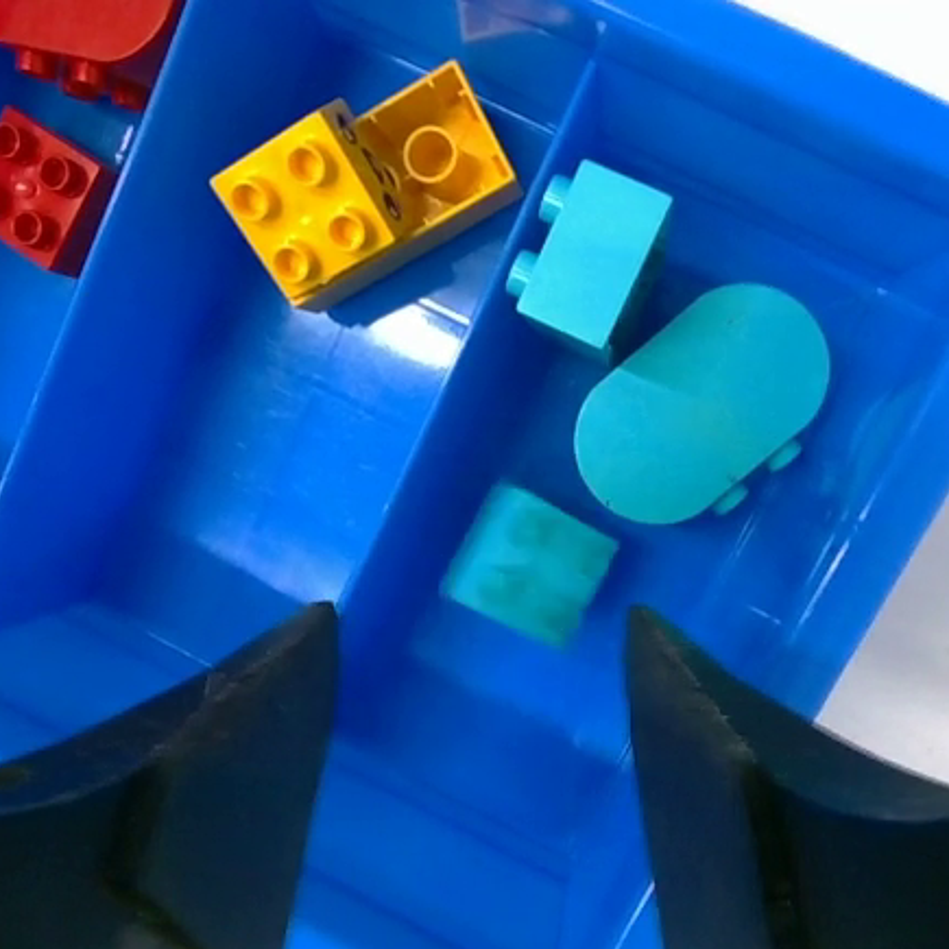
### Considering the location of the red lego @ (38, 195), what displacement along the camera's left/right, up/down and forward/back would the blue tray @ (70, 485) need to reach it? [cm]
Left: 1.4 centimeters, up: 7.7 centimeters, forward: 0.9 centimeters.

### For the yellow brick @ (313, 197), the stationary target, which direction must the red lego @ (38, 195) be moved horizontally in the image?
Right.

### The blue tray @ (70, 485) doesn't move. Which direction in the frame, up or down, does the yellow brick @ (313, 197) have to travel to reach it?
Down.

